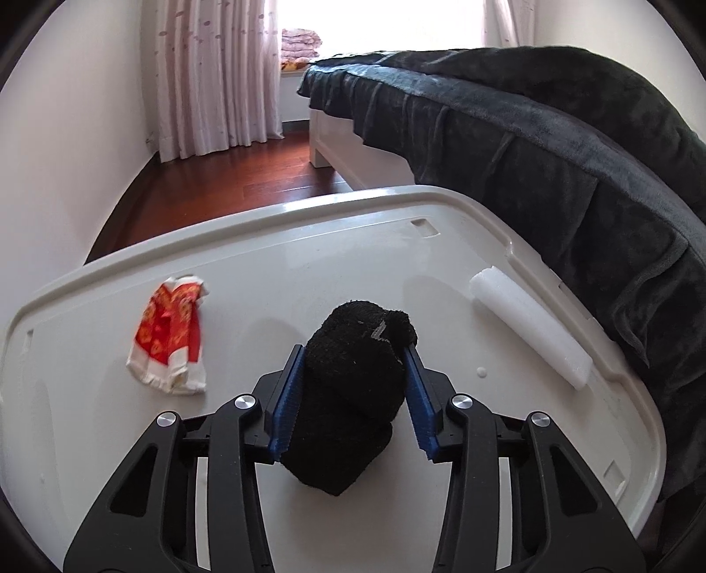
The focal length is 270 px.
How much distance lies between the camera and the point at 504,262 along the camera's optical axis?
23.5 centimetres

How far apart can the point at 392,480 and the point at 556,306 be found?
0.645 ft

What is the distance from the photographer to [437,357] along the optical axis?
0.539ft

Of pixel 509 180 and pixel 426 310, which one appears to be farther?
pixel 509 180

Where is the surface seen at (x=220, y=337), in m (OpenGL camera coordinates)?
(-0.089, -0.033, -0.161)

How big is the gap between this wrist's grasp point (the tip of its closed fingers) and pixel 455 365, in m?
0.072

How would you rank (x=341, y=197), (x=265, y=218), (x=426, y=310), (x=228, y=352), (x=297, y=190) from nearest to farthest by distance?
(x=228, y=352) → (x=426, y=310) → (x=265, y=218) → (x=341, y=197) → (x=297, y=190)

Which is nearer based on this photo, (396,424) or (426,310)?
(396,424)

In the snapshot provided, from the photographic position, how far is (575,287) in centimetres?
21.1

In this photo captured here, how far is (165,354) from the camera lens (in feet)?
0.440

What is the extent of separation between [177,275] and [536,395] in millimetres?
288

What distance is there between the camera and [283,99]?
142.8 cm

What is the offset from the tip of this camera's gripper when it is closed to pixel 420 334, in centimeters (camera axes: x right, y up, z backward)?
(4.3, 0.3, -4.5)

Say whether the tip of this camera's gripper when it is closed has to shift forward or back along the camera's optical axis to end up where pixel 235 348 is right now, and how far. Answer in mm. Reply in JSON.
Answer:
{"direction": "forward", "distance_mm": 27}

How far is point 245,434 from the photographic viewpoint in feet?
0.215

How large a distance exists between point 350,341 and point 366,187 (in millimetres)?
704

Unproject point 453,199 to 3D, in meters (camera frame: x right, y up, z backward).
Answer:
(0.116, 0.103, -0.297)

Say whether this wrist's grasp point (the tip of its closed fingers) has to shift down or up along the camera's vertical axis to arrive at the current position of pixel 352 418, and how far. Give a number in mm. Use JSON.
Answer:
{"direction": "down", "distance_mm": 20}

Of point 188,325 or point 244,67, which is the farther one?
point 244,67

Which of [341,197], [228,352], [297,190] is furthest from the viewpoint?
[297,190]

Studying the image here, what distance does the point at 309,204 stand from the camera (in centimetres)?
26.1

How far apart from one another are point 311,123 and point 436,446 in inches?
52.09

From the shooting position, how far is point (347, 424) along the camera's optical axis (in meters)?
0.103

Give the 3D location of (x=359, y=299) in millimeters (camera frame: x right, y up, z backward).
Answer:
(3, -9, -193)

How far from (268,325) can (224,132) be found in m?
1.658

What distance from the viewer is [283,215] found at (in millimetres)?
248

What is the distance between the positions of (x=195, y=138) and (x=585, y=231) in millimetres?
1802
